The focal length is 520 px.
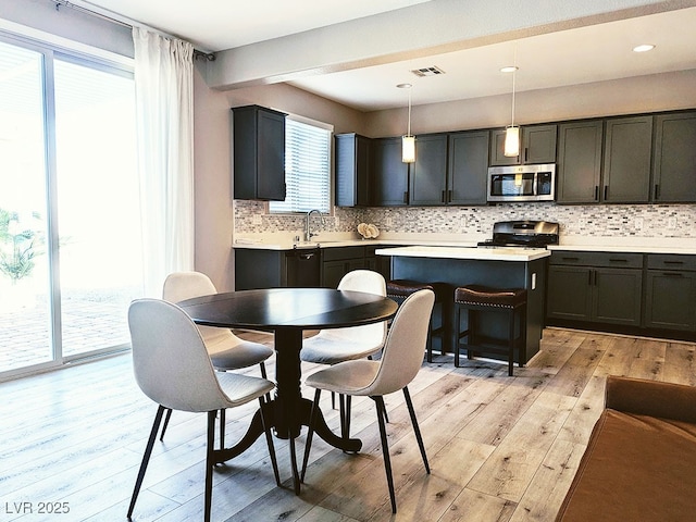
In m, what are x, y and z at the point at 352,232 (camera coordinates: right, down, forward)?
(0.07, -0.40, 7.27)

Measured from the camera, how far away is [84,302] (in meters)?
4.09

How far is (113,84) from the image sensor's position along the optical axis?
4223 mm

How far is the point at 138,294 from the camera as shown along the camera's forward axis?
441 cm

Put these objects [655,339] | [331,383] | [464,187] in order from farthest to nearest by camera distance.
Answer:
[464,187] → [655,339] → [331,383]

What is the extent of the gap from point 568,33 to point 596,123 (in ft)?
5.09

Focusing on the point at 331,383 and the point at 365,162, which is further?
the point at 365,162

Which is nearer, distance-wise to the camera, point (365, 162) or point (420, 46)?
point (420, 46)

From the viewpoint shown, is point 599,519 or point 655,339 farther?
point 655,339

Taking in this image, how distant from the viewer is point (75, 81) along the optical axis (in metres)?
3.95

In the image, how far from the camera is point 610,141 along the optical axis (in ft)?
17.8

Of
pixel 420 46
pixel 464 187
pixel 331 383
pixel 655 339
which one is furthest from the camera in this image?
pixel 464 187

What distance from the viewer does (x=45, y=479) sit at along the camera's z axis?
2250mm

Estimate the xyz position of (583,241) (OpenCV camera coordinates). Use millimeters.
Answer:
(2676, -216, 5898)

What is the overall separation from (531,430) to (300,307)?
1475mm

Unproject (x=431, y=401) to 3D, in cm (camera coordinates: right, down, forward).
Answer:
(52, 89, 327)

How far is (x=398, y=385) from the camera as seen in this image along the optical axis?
212 cm

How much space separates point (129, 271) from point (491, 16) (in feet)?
11.1

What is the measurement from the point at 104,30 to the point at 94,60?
240 mm

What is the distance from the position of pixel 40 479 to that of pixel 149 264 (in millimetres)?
2271

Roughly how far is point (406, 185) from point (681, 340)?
11.5ft

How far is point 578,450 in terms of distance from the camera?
101 inches

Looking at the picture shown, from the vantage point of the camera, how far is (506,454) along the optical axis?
253 centimetres
